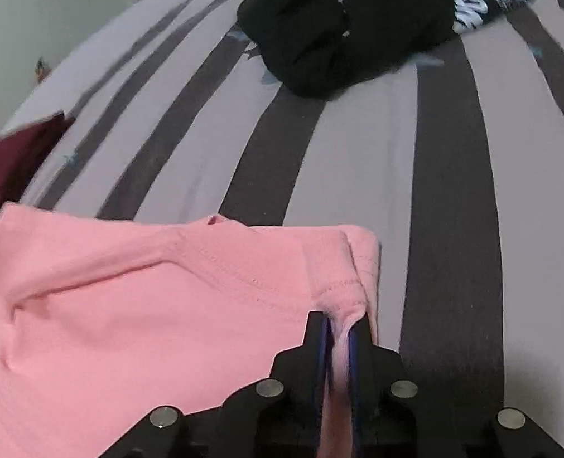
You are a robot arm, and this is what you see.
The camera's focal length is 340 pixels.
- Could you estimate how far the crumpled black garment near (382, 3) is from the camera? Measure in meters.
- about 0.257 m
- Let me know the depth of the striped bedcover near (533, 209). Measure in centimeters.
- about 13.2 cm
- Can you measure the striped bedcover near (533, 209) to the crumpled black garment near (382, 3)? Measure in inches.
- about 9.4 in
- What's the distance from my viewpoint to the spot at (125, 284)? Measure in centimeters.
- about 16.6 cm
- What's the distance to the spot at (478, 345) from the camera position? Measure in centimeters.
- about 10.9 cm
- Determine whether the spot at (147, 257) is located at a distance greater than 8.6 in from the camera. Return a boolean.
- false
